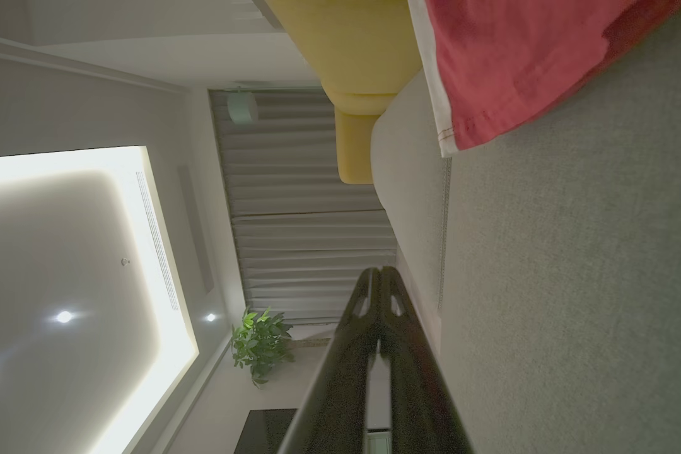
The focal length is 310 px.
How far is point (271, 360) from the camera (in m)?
3.434
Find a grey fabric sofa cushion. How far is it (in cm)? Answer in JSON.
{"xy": [610, 309], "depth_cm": 14.1}
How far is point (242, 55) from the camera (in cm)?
193.8
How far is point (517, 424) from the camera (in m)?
0.220
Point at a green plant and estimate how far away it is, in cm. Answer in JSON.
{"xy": [260, 336], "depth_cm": 339.9}
